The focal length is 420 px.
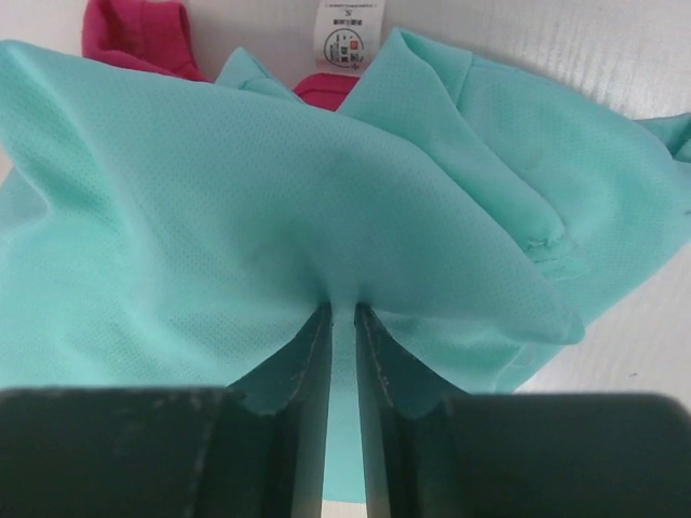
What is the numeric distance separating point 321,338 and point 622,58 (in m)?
0.143

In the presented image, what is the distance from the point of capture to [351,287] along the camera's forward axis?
131mm

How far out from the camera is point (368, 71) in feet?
0.404

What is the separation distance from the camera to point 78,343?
0.486 feet

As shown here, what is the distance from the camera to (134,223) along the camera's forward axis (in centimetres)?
11.8

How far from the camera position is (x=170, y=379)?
152mm

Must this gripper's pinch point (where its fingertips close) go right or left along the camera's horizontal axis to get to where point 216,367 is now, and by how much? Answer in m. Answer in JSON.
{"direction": "left", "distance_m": 0.044}

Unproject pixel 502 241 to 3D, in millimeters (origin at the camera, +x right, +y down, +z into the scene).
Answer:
(44, -7, 119)

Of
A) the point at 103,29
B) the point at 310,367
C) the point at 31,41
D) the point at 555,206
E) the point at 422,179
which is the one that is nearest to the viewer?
the point at 310,367

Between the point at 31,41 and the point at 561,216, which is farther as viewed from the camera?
the point at 31,41

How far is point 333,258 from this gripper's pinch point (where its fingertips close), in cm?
3.1

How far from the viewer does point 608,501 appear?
0.028m

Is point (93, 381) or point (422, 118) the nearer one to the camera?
point (422, 118)

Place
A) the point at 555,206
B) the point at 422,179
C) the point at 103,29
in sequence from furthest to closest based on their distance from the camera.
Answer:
the point at 103,29 → the point at 555,206 → the point at 422,179

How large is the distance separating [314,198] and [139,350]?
0.286 ft

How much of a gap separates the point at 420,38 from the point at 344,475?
170mm

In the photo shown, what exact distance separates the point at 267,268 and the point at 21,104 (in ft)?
0.259

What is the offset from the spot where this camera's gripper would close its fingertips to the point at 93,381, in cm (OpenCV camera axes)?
(-9.3, 2.6, 0.5)

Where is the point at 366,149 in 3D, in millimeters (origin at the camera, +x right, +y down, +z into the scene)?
(5, -30, 111)

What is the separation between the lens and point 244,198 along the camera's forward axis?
115 mm

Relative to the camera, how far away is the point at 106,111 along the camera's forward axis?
0.354ft

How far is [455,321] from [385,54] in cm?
8.3

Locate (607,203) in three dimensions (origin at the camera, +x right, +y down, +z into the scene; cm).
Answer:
(8.8, -2.1, 14.0)

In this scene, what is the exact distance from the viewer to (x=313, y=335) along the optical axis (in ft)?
0.363

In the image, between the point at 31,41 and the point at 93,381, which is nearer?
the point at 93,381

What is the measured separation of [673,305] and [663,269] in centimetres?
2.0

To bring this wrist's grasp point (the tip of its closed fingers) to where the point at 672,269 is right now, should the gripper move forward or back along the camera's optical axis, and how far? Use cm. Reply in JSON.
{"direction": "forward", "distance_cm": 2.7}
